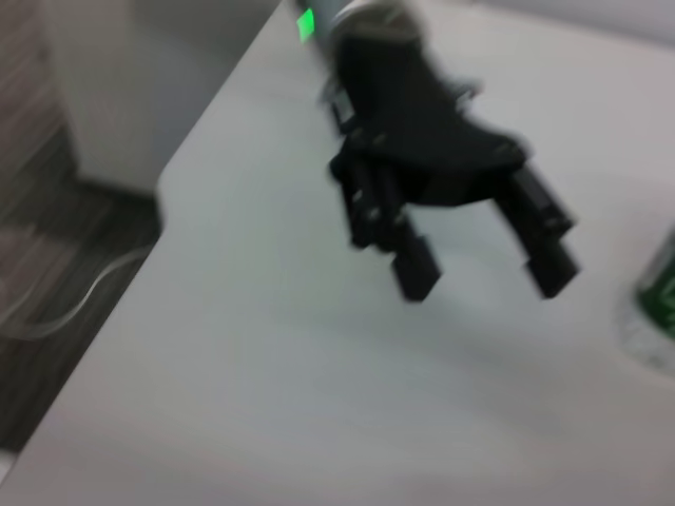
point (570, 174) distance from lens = 50.0 cm.
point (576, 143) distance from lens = 53.2 cm.
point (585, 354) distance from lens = 37.3 cm.
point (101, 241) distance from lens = 142.6 cm.
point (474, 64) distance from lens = 60.9 cm.
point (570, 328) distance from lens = 38.6 cm.
